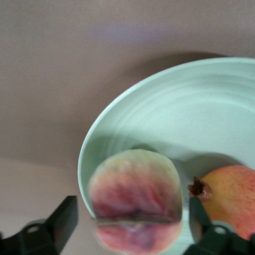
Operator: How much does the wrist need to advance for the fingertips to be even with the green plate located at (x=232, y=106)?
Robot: 1.3 centimeters
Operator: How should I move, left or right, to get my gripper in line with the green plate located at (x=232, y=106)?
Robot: right
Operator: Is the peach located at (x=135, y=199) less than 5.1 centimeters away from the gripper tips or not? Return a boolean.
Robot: true
